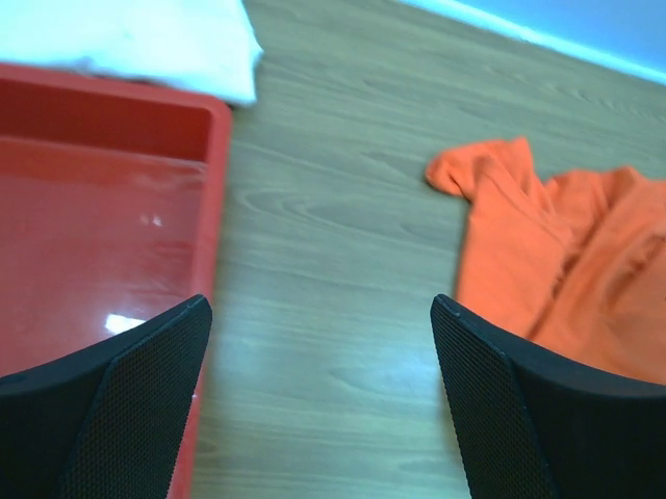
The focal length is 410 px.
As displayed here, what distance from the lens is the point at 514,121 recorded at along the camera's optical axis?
0.485 meters

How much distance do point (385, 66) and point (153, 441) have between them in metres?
0.462

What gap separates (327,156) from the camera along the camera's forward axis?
0.410 meters

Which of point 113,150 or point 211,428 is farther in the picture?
point 113,150

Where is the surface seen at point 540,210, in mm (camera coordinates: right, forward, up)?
(217, 428, 46)

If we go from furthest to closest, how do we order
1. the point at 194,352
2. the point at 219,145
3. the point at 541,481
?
the point at 219,145 > the point at 194,352 > the point at 541,481

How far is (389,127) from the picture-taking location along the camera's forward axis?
0.440 m

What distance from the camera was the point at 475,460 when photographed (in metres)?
0.104

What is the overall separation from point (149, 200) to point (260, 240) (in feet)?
0.333

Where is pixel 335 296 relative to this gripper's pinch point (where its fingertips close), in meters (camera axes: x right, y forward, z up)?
(0.006, 0.217, -0.019)

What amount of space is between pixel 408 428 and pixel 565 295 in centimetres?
20.0

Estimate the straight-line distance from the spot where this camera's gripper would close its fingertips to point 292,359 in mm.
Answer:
205

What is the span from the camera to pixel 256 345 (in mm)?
337

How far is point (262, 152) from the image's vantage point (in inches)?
15.56

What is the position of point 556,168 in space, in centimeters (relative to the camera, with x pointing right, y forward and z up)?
(26.0, 47.6, 10.1)

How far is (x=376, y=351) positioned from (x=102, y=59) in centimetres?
32.2

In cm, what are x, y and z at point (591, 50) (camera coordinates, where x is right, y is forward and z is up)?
(35.8, 56.3, 28.5)

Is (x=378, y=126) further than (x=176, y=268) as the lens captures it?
Yes

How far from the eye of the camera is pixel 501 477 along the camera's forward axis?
3.48 inches

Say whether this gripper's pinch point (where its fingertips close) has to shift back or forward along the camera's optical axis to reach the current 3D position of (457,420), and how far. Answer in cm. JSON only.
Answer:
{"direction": "back", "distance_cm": 2.9}

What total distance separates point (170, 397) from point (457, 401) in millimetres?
83

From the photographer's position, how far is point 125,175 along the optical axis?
13.91 inches

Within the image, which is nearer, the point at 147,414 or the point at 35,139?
the point at 147,414

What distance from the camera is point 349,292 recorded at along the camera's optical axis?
370mm

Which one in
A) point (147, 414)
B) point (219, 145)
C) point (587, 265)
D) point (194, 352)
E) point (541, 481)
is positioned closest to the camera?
point (541, 481)

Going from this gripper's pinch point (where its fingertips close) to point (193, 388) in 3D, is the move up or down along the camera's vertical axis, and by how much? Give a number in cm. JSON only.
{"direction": "down", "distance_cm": 2.5}

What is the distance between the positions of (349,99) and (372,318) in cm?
23.8
